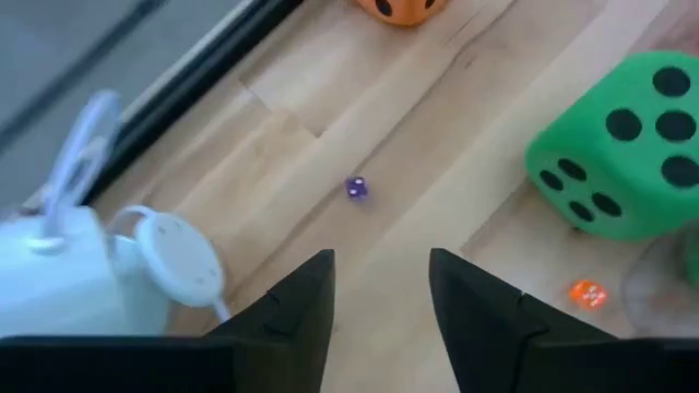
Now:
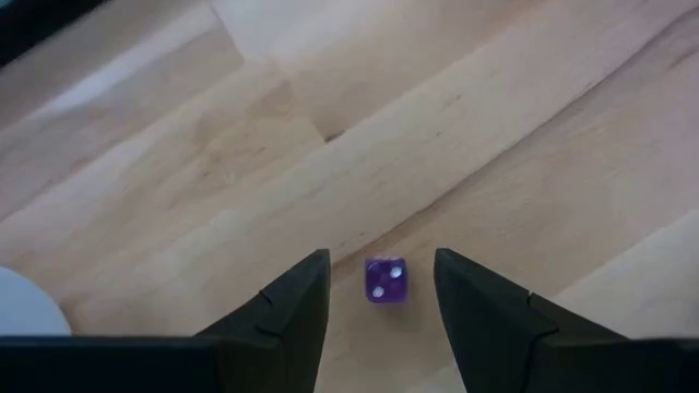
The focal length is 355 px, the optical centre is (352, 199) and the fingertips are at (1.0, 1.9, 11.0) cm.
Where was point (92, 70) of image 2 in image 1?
[198, 132]
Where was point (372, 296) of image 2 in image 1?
[350, 193]
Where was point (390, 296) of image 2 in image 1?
[359, 193]
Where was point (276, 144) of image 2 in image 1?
[294, 144]
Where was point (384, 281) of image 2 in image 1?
[355, 186]
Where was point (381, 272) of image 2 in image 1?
[353, 181]
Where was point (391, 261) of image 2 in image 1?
[356, 178]
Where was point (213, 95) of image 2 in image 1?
[260, 129]
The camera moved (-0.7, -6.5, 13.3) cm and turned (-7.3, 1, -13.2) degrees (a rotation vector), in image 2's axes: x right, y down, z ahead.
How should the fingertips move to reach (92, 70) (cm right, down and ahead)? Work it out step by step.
In image 1: (198, 132)
Lens distortion: small
Without the rotation = (198, 132) rotated by (7.3, -1, 13.2) degrees = (210, 47)
Disparity in x = 210 - 92 = 118 px
Pixels from centre = 210 - 352 = -142 px
Depth = (focal length × move right - pixels from centre × move ahead) / disparity = (355 × (-0.7) - (-142) × 13.3) / 118 = (-248.5 - (-1888.6)) / 118 = 1640.1 / 118 = 13.9 cm
Right of the camera ≈ -10.4 cm
Down from the camera ≈ -5.1 cm
From the fingertips = (right, down, depth) - fingertips = (-10.4, -5.1, 13.9) - (1.0, 1.9, 11.0) = (-11.4, -7.0, 2.9) cm
Between the fingers? no
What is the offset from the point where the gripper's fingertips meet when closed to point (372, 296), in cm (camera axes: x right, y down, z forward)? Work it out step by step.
In image 1: (350, 193)
Lens distortion: small
Without the rotation = (350, 193) rotated by (7.3, -1, 13.2) degrees = (350, 147)
Disparity in y = 147 - 296 = -149 px
Pixels from centre = 147 - 199 = -52 px
Depth = (focal length × move down - pixels from centre × move ahead) / disparity = (355 × (-6.5) - (-52) × 13.3) / (-149) = (-2307.5 - (-691.6)) / (-149) = -1615.9 / (-149) = 10.8 cm
Right of the camera = (x - centre x) × depth / focal length = (372 - 352) × 10.8 / 355 = 0.6 cm
Down from the camera = (y - centre y) × depth / focal length = (296 - 199) × 10.8 / 355 = 3.0 cm
From the fingertips = (right, down, depth) - fingertips = (0.6, 3.0, 10.8) - (1.0, 1.9, 11.0) = (-0.4, 1.1, -0.2) cm
Between the fingers? yes
